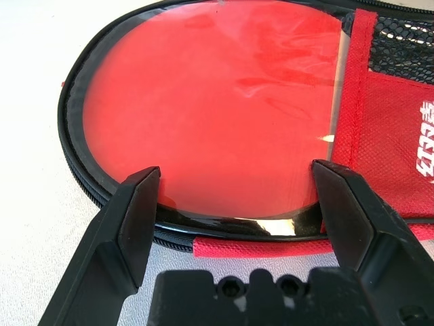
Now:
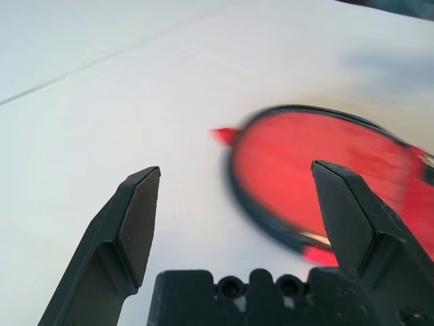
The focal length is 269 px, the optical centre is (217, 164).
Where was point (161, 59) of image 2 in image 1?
out of view
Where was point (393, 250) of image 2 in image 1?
on the gripper
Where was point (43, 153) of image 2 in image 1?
out of view
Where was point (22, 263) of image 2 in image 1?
out of view
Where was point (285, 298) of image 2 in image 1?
on the gripper
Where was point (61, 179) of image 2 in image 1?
out of view
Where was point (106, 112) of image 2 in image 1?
out of view
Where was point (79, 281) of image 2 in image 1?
on the gripper
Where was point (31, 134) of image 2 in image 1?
out of view
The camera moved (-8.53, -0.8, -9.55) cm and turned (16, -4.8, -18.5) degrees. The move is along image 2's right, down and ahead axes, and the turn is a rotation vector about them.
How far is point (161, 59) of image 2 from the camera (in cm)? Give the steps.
Match in image 1: out of view, so can't triangulate
Depth ≈ 41.7 cm
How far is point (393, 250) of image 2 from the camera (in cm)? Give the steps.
Match in image 1: it moves with the camera, so can't triangulate
Depth ≈ 7.2 cm
